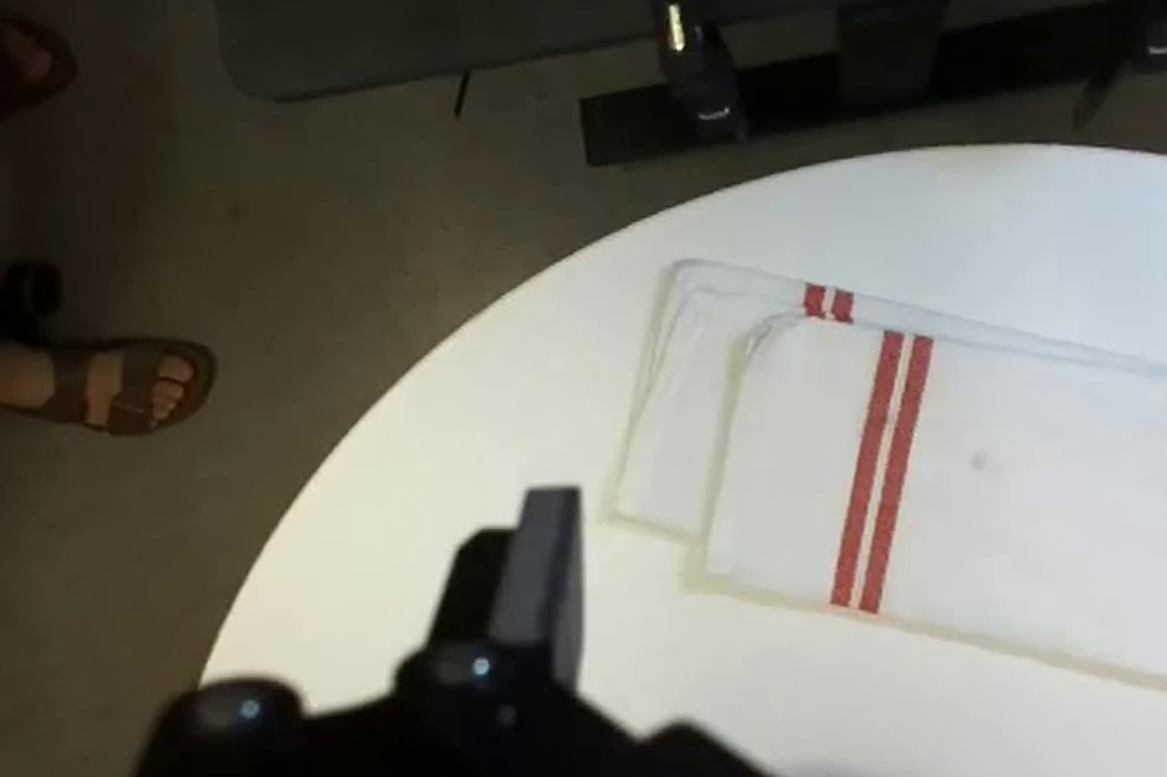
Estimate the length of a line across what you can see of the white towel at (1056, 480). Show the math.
Physical size ~ 14.6 cm
Opposite edges: (1024, 650), (1079, 362)
Size in pixels = sqrt((1079 - 1024)**2 + (650 - 362)**2) = 293 px
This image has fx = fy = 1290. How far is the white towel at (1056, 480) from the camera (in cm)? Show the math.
Depth = focal length * physical size / size in pixels = 1290 * 14.6 / 293 = 64.3 cm
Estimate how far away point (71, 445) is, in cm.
176.8
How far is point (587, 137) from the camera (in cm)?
161.2
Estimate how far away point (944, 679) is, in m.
0.658
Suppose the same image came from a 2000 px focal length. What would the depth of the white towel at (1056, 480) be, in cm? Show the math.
Depth = focal length * physical size / size in pixels = 2000 * 14.6 / 293 = 99.7 cm
